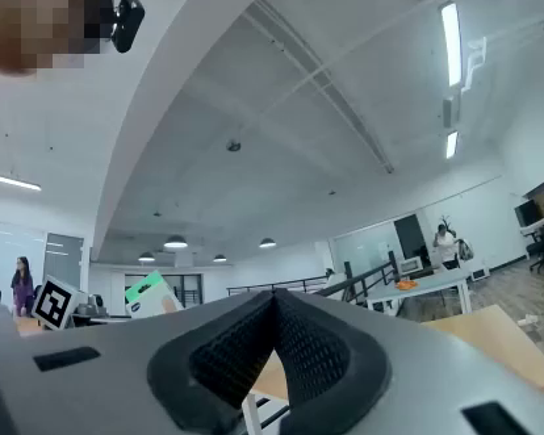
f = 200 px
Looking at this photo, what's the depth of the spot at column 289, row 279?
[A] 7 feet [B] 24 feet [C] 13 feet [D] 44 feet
[B] 24 feet
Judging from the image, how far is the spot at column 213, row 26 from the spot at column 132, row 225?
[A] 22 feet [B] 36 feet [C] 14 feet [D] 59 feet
[A] 22 feet
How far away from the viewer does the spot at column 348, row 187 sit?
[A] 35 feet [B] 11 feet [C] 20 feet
[C] 20 feet
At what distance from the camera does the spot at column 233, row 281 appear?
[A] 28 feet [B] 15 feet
[A] 28 feet
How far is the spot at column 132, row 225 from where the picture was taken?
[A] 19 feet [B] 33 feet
[A] 19 feet
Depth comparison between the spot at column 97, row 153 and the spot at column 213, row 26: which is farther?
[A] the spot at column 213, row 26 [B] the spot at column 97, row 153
[B] the spot at column 97, row 153
